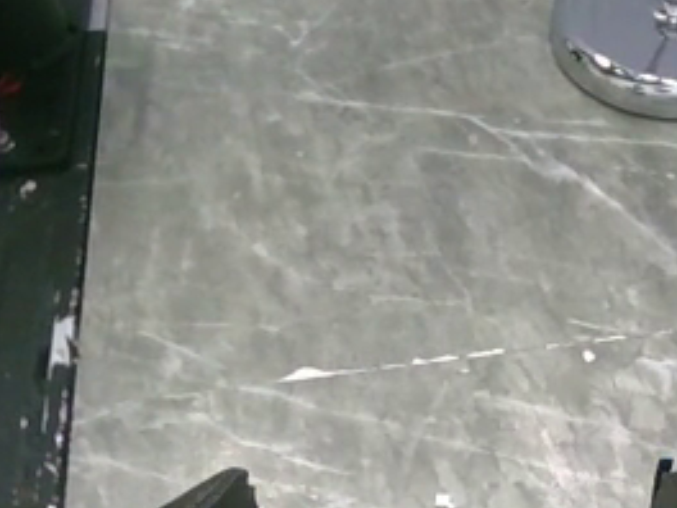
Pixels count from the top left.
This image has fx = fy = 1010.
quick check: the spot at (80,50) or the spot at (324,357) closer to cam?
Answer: the spot at (324,357)
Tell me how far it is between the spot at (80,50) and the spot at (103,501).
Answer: 30.6 cm
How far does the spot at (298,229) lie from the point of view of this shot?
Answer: 55.9 cm
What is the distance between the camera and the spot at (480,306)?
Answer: 51.2 cm
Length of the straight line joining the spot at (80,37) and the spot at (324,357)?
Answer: 28.6 cm
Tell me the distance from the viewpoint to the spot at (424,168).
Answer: 57.4 cm
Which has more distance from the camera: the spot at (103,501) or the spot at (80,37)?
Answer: the spot at (80,37)
